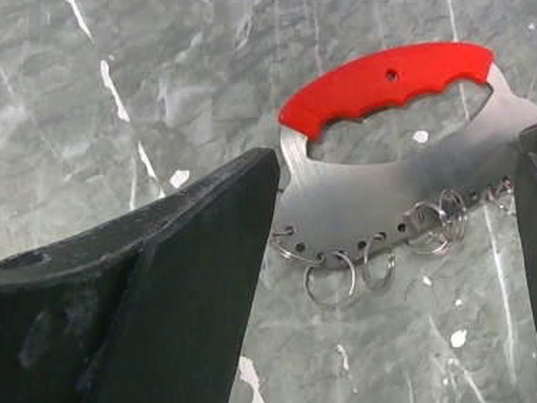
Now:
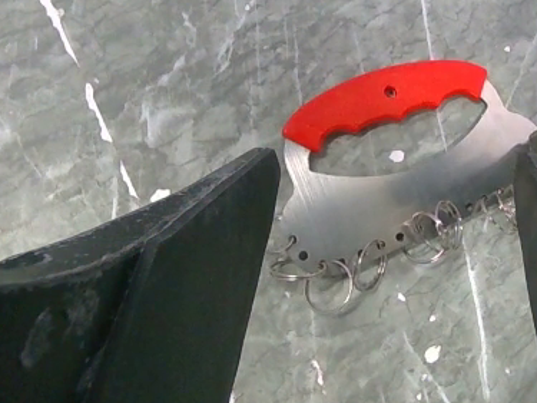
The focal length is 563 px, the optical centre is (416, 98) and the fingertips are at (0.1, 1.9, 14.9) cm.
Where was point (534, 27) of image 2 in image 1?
out of view
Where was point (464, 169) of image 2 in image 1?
[470, 156]
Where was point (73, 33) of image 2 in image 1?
[87, 8]
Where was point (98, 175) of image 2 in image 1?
[115, 155]
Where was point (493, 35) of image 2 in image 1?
[517, 12]
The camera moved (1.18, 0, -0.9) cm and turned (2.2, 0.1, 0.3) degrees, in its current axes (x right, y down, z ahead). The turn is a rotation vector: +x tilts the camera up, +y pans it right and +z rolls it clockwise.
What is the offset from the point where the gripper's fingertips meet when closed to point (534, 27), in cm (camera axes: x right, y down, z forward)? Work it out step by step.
In image 1: out of view, so can't triangulate
Depth by eye ≈ 34.5 cm
Right of the camera = (x - centre x) · depth / focal length = (534 - 416) · 34.5 / 563 = 7.2 cm
Down from the camera = (y - centre y) · depth / focal length = (27 - 98) · 34.5 / 563 = -4.4 cm
Offset = (right, down, depth) - fingertips = (7.2, -4.4, 34.5) - (0.1, 1.9, 14.9) = (7.1, -6.3, 19.6) cm
Would the fingertips close on that exact spot? no
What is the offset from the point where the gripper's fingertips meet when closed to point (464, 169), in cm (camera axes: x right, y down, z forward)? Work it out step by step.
In image 1: (470, 156)
Lens distortion: small
Corrected for the turn = (470, 156) rotated by (-2.2, -0.1, -0.3) degrees = (470, 178)
Parallax in y = 178 - 169 = 9 px, too small to triangulate
Depth by eye ≈ 29.5 cm
Right of the camera = (x - centre x) · depth / focal length = (464 - 416) · 29.5 / 563 = 2.5 cm
Down from the camera = (y - centre y) · depth / focal length = (169 - 98) · 29.5 / 563 = 3.7 cm
Offset = (right, down, depth) - fingertips = (2.5, 3.7, 29.5) - (0.1, 1.9, 14.9) = (2.4, 1.8, 14.6) cm
Would the fingertips close on that exact spot? no
